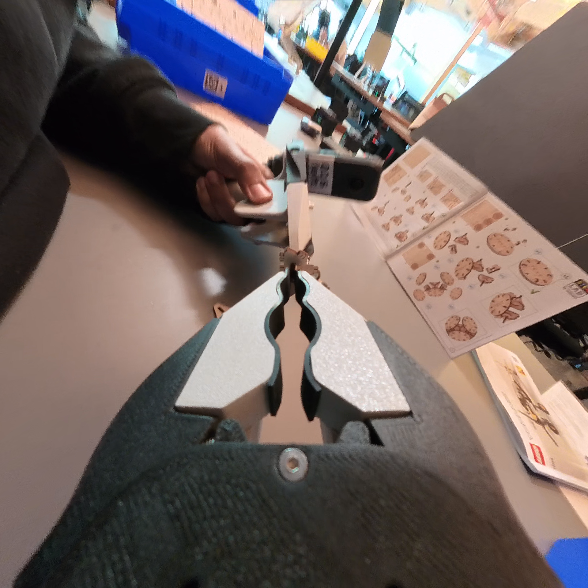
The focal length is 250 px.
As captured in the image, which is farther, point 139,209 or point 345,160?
point 345,160

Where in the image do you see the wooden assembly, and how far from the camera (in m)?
(297,258), 0.158 m

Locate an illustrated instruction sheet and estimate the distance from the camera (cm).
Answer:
(477, 254), 34.7 cm

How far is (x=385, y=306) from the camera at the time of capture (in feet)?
1.115

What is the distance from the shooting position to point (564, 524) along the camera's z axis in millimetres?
251

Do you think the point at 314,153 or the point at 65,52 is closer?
the point at 65,52

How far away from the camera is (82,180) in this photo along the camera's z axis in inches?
8.67

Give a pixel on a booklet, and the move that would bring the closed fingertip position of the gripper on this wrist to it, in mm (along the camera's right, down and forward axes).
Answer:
[540, 423], offset (329, 187, 176)

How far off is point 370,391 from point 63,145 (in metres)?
0.328

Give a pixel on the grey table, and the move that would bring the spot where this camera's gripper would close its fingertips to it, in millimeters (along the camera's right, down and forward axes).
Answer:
[127, 254], offset (-134, -17, 46)

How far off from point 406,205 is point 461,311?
0.668 ft

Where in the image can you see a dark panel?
[525, 111]

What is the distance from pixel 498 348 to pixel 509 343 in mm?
78

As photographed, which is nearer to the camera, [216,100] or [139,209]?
[139,209]

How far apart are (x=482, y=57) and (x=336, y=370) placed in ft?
23.900

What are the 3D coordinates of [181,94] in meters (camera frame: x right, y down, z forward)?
(-0.199, -0.353, 0.437)

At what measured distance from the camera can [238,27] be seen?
541 mm

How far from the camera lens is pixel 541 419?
0.336m

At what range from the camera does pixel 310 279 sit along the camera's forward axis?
4.73 inches

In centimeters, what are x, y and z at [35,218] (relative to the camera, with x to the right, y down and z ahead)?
(-17.2, -5.0, 16.4)

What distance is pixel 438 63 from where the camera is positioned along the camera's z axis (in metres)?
4.801

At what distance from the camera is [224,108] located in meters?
0.497
